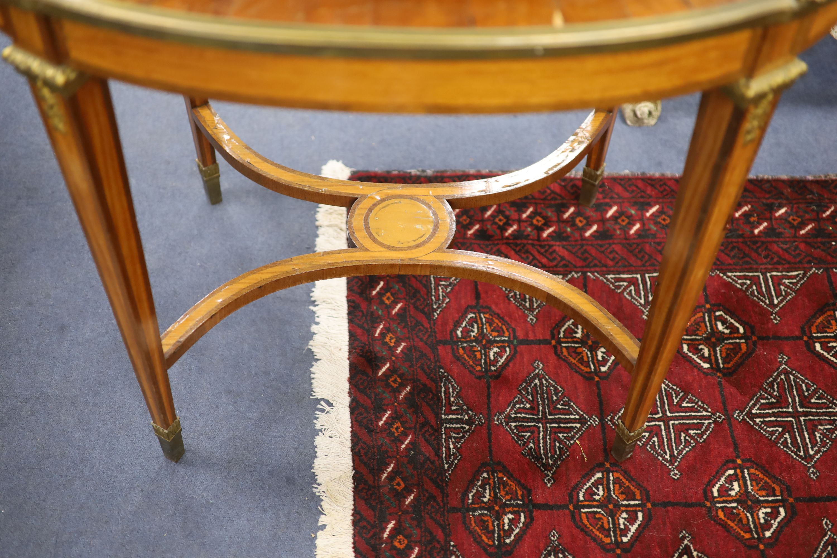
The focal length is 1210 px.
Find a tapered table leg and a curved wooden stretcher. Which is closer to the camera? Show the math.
Tapered table leg: at (699, 227), depth ≈ 133.0 cm
Curved wooden stretcher: at (400, 238), depth ≈ 173.6 cm
Depths: 133.0 < 173.6
Closer to the camera: tapered table leg
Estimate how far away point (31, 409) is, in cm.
168.3
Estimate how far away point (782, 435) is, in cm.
167.4
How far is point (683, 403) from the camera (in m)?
1.706
